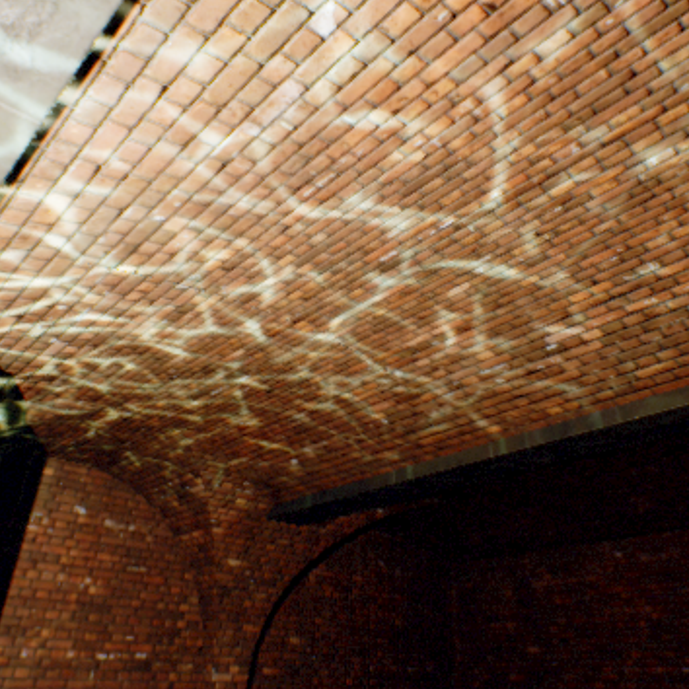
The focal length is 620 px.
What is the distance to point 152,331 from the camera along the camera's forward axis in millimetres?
4733

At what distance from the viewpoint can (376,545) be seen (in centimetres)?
1070

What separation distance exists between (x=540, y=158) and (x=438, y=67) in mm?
843

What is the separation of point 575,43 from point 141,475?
23.2ft

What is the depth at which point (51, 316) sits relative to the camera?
14.1ft

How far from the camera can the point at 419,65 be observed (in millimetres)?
2468

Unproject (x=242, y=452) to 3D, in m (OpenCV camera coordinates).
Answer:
(-1.11, 1.16, 7.06)

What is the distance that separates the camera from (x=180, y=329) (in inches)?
187

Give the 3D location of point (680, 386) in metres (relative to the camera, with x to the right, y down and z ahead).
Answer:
(2.52, 0.30, 4.62)

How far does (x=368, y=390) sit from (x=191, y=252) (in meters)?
2.32

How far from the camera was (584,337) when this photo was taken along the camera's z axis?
4397 millimetres

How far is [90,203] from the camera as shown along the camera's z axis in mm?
3122

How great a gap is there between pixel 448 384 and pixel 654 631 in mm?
6130

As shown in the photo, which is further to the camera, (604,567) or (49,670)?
(604,567)

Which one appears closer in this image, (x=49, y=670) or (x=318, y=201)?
(x=318, y=201)

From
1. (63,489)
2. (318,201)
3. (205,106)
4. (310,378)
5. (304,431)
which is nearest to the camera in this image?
(205,106)

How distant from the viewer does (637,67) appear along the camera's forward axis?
2533 millimetres

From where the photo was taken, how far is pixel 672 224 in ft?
11.2

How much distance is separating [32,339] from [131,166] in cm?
231

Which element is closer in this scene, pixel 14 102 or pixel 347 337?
pixel 14 102

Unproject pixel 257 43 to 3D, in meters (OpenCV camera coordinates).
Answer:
(-0.32, -1.14, 2.28)

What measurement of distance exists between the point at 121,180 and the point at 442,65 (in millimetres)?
1598

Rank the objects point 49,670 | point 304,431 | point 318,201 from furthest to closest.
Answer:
point 49,670
point 304,431
point 318,201
